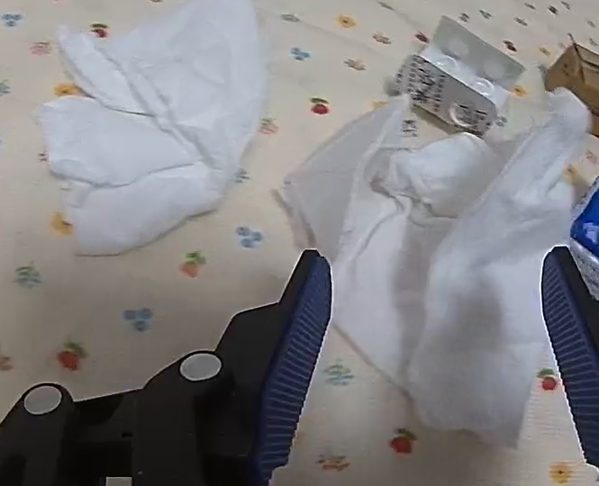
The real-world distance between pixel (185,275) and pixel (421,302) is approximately 0.069 m.
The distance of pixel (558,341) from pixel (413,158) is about 0.090 m.
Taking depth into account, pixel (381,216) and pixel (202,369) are 0.101 m apart.
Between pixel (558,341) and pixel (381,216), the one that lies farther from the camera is pixel (381,216).
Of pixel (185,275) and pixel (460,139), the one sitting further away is pixel (460,139).
